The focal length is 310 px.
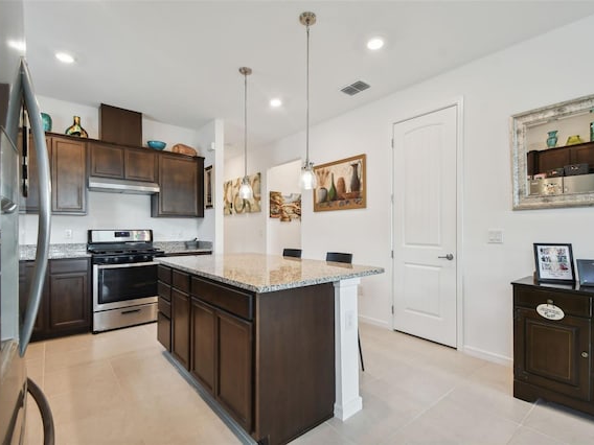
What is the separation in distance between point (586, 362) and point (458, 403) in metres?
0.79

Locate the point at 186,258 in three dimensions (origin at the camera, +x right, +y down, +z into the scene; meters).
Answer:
(-1.03, 0.34, 2.90)

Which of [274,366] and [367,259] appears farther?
[367,259]

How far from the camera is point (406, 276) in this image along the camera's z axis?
132 inches

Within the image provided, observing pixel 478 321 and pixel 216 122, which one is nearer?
pixel 478 321

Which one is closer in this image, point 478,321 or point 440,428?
point 440,428

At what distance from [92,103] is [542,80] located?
4.83m

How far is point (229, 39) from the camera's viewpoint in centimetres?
256

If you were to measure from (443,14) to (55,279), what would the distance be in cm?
438

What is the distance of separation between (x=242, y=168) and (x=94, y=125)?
106 inches

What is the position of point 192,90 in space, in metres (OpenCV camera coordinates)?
(-1.18, -1.50, 3.52)

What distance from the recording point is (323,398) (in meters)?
1.88

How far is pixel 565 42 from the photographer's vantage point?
231 centimetres

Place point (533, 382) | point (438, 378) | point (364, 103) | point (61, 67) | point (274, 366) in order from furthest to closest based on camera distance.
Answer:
point (364, 103), point (61, 67), point (438, 378), point (533, 382), point (274, 366)

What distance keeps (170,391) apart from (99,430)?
0.49 metres

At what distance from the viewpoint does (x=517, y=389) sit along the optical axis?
6.88ft

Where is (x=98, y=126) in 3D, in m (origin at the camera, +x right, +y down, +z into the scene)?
(-2.60, -1.26, 4.11)

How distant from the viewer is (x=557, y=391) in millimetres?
1931

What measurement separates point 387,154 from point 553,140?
1548 millimetres

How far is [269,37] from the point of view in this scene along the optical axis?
2.52 metres

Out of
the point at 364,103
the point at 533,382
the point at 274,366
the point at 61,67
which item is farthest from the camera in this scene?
the point at 364,103

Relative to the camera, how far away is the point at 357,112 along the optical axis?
394 cm

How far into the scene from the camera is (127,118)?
4.11m
